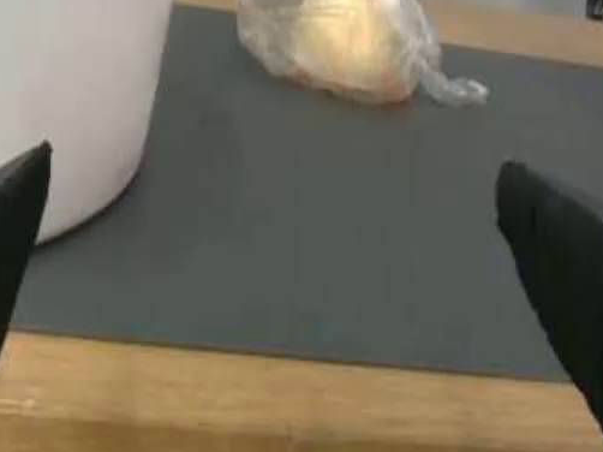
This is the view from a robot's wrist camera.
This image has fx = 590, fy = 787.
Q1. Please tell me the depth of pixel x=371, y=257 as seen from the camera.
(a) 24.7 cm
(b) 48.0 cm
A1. a

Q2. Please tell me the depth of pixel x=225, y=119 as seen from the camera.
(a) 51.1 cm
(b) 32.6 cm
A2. b

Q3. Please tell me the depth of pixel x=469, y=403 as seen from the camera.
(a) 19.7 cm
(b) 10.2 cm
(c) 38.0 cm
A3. a

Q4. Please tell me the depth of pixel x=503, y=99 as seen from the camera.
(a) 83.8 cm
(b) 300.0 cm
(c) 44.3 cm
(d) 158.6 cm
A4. c

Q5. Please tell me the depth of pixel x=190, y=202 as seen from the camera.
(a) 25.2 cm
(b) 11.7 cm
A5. a

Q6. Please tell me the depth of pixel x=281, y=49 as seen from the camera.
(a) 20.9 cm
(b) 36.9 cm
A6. b

